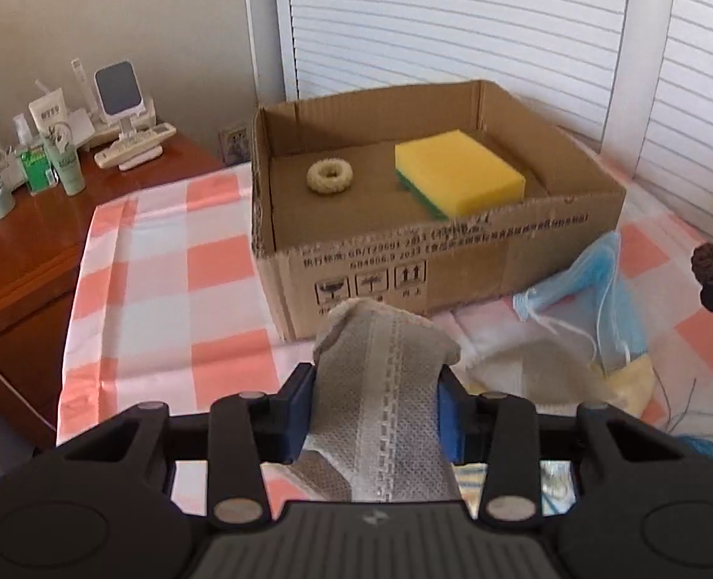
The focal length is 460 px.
<question>How much more remote from the camera is pixel (444, 129) than pixel (474, 180)? Give it in centimeters.</question>
<answer>About 14.1 cm.</answer>
<question>How much more remote from the camera is pixel (572, 207) than pixel (499, 493)? Give it in centimeters.</question>
<answer>About 21.2 cm.</answer>
<question>How much more remote from the camera is pixel (629, 236) than pixel (350, 419)? Give it in centimeters.</question>
<answer>About 23.3 cm.</answer>
<question>Checking: how far is pixel (187, 484) from my camera right now? Give it in centimeters.</question>
<answer>About 23.7 cm.</answer>
